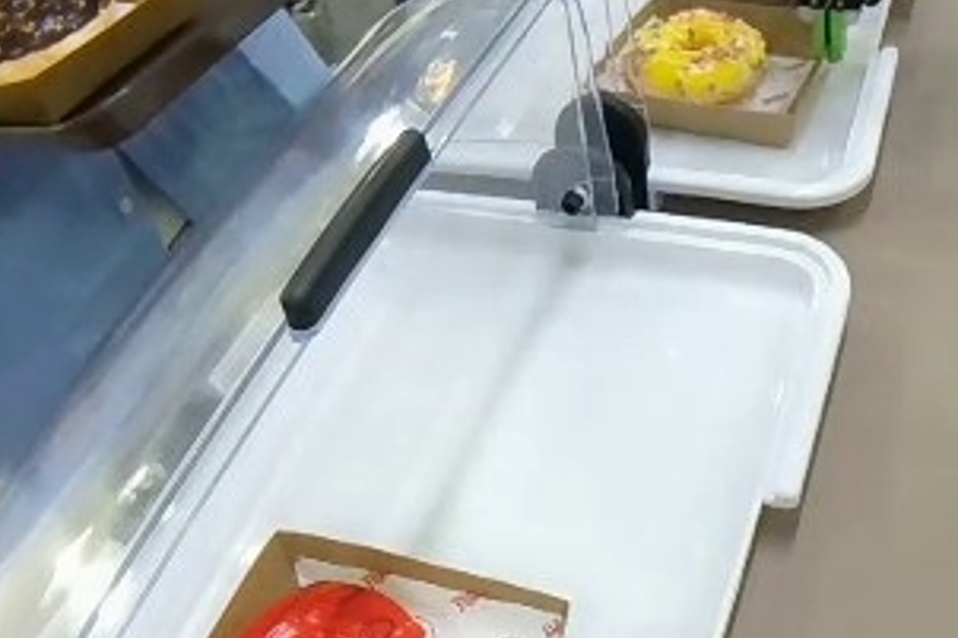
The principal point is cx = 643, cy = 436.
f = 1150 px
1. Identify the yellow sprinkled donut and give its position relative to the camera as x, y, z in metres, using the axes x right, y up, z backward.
[0.040, 0.248, -0.724]
